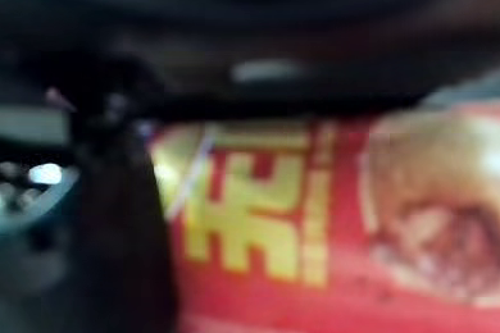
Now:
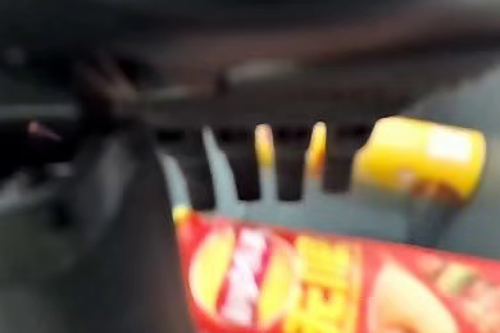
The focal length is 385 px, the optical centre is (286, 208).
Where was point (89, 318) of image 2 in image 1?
on the gripper
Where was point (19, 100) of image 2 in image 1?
on the gripper
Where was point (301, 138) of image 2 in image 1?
moved
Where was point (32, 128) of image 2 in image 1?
on the gripper
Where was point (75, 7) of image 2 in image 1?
on the gripper
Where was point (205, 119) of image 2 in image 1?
on the gripper
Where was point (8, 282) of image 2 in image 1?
on the gripper
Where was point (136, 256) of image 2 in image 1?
on the gripper
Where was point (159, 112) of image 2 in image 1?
on the gripper
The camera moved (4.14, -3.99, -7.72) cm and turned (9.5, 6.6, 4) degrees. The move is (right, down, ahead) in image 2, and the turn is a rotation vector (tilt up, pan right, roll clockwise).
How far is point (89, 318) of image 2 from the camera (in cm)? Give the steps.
Same point in image 1: it moves with the camera, so can't triangulate
Estimated depth ≈ 5.9 cm
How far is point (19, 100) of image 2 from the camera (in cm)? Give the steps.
Same point in image 1: it moves with the camera, so can't triangulate
Estimated depth ≈ 5.3 cm
